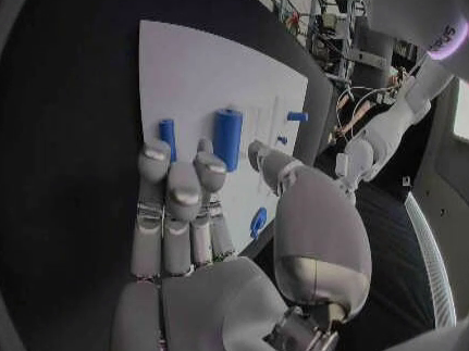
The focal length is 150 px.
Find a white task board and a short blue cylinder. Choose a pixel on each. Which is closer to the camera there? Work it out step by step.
White task board: at (186, 76), depth ≈ 12.7 cm
Short blue cylinder: at (229, 123), depth ≈ 16.2 cm
Compare the depths: 12.7 < 16.2
Answer: white task board
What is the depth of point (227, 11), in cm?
12.3
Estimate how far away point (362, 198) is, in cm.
168.4
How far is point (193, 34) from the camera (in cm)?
11.2
